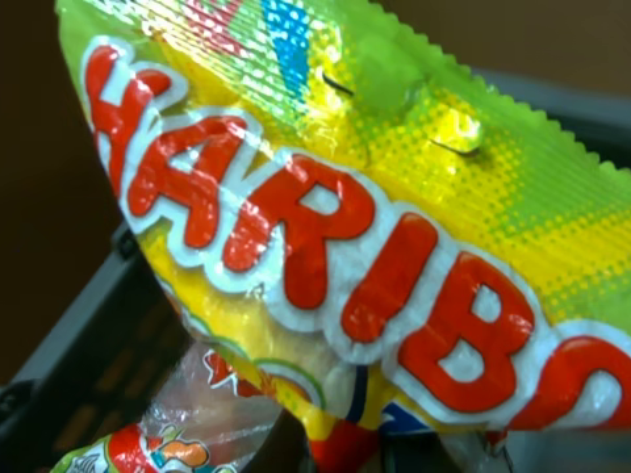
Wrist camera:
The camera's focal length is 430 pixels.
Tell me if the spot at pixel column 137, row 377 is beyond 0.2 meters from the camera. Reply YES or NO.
YES

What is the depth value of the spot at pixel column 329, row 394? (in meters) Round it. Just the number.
0.07

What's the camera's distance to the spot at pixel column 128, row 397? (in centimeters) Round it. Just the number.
28

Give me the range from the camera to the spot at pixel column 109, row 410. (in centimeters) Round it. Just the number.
27

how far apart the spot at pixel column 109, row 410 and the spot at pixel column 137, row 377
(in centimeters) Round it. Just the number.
2

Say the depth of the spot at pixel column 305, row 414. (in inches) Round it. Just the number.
3

